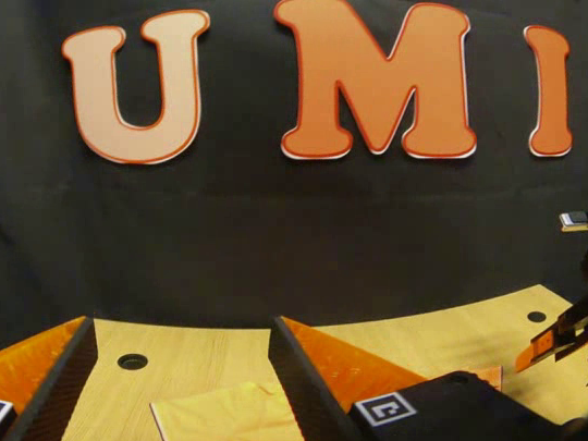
What's the distance to the spot at pixel (x=215, y=161) from the camera position?
1) 60 centimetres 2) 32 centimetres
1
Looking at this photo, is the spot at pixel (x=428, y=369) or the spot at pixel (x=199, y=420) farther from where the picture was taken?
1) the spot at pixel (x=428, y=369) 2) the spot at pixel (x=199, y=420)
1
How far apart are the spot at pixel (x=428, y=369) and the spot at pixel (x=236, y=383) in real space, point to point?
1) 135 centimetres 2) 17 centimetres 3) 34 centimetres 4) 68 centimetres
3
Relative to the camera, is the spot at pixel (x=236, y=311) farther off than the spot at pixel (x=236, y=383)?
1) Yes 2) No
1
Tell me the distance from the viewpoint to the spot at pixel (x=253, y=252).
1) 67 centimetres 2) 122 centimetres 3) 222 centimetres
1
what depth is the spot at pixel (x=404, y=135) at
1) 94 centimetres 2) 236 centimetres 3) 59 centimetres 4) 149 centimetres
3
